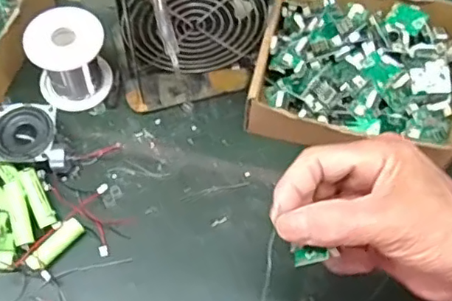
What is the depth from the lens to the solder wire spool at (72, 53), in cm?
49.5
